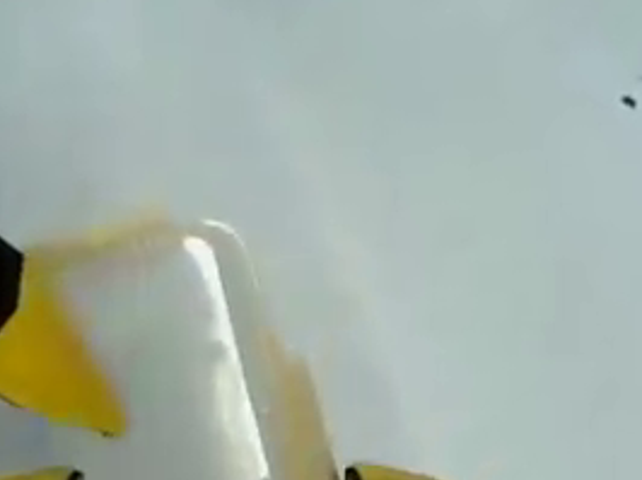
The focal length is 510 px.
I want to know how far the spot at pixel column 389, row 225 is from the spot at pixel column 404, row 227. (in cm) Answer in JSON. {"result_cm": 0.7}
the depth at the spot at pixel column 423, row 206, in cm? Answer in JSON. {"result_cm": 24.3}
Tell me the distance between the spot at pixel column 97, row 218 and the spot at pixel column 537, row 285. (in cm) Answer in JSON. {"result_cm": 21.5}
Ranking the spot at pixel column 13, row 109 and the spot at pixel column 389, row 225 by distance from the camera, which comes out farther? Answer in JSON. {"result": "spot at pixel column 13, row 109"}
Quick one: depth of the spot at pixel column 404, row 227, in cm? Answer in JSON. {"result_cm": 23.7}
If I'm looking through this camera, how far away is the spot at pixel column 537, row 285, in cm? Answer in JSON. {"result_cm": 22.4}
